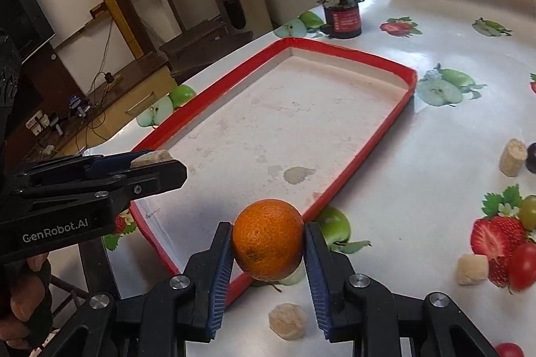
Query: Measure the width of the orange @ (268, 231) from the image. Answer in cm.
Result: 3.0 cm
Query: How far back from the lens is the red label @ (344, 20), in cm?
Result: 36.6 cm
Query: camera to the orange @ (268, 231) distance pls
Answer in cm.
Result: 10.7 cm
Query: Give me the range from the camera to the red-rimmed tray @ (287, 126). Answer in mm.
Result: 286 mm
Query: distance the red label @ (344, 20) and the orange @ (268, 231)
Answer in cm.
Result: 37.4 cm
